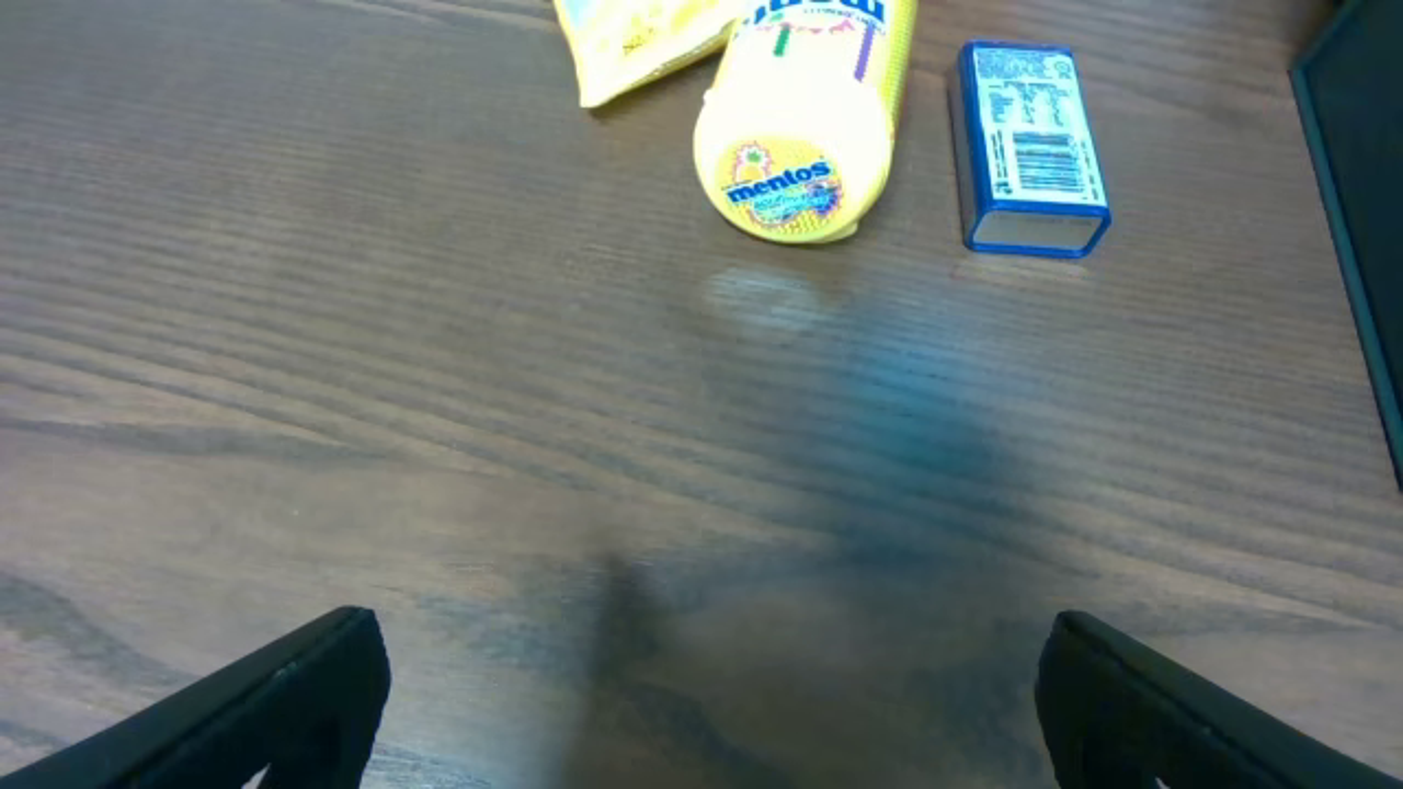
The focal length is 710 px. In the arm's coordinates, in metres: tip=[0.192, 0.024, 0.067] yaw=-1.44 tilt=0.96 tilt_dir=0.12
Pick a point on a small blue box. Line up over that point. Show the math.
Small blue box: pixel (1035, 207)
Spot straight below the gripper: (697, 708)
Gap right in the picture: about 0.098 m
Gap up in the picture: about 0.135 m
Picture right, in the arm's axes = (cos(yaw), sin(yaw)) = (cos(-1.44), sin(-1.44)) = (0.130, -0.991)
Picture up, in the arm's axes = (-sin(yaw), cos(yaw)) = (0.991, 0.130)
Move = gap right * picture right + gap up * picture up = 0.098 * (0.130, -0.991) + 0.135 * (0.991, 0.130) = (0.147, -0.080) m
Goal = tip + move = (0.192, 0.024) + (0.147, -0.080) = (0.339, -0.056) m
Distance to move = sqrt(0.147^2 + (-0.080)^2) = 0.167 m
Already lined up (within 0.02 m)? 0.167 >= 0.02, so no
